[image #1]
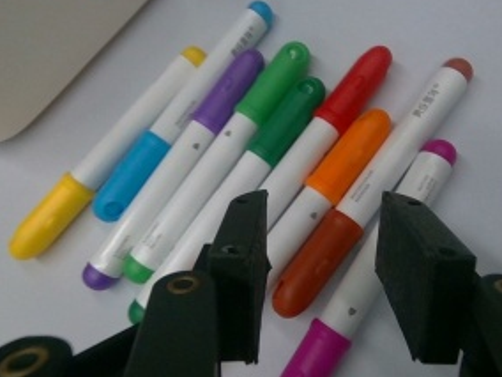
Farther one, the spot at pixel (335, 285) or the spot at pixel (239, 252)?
The spot at pixel (335, 285)

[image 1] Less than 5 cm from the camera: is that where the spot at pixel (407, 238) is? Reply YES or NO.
NO

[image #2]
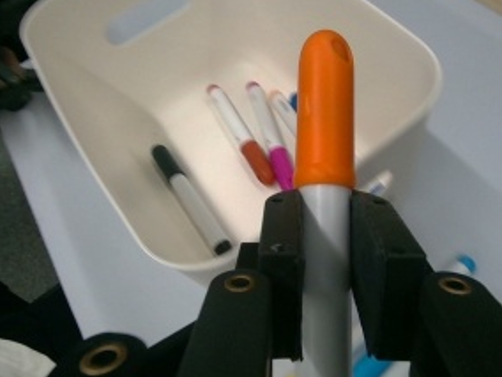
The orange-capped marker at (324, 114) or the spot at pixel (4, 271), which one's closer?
The orange-capped marker at (324, 114)

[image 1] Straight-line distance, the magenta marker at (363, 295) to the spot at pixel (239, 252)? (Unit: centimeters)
Approximately 9.2 cm

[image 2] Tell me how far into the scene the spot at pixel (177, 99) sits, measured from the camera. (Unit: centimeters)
Approximately 40.2 cm

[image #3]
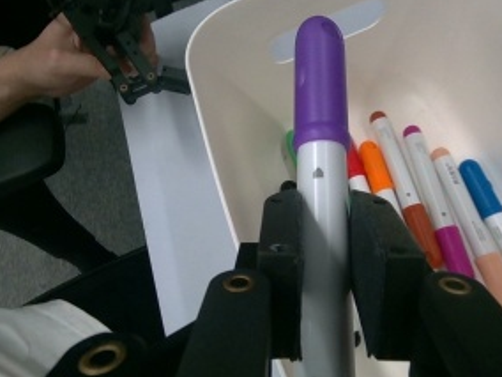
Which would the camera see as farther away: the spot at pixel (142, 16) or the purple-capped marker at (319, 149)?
The spot at pixel (142, 16)

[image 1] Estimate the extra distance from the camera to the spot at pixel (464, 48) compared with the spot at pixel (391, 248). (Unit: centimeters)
Approximately 8.9 cm

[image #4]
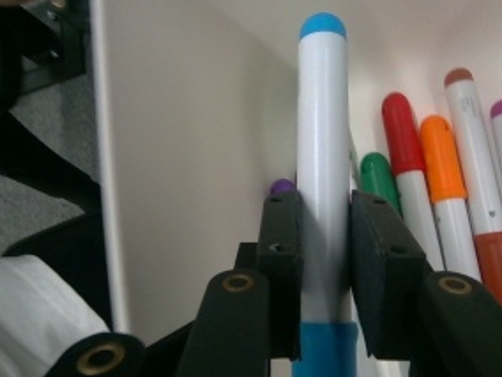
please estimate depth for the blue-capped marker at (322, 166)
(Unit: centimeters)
Approximately 10.1 cm

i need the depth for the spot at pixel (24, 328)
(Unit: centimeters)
Approximately 34.9 cm

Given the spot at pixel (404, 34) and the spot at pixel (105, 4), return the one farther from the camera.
The spot at pixel (404, 34)

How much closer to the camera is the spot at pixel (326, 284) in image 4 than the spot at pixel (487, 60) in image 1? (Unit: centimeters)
8.3 cm

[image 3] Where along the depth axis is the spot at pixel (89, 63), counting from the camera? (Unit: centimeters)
Approximately 33.1 cm

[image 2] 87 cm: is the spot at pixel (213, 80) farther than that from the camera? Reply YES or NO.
NO

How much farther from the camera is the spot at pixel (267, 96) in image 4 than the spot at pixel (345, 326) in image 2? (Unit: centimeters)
11.1 cm

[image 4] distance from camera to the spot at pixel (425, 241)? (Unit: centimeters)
Approximately 17.8 cm

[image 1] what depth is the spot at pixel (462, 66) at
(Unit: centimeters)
Approximately 16.6 cm

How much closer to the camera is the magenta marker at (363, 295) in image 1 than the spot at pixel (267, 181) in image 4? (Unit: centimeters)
5.2 cm

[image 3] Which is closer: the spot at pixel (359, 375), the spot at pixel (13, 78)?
The spot at pixel (359, 375)

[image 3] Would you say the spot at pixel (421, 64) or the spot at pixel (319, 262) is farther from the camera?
The spot at pixel (421, 64)

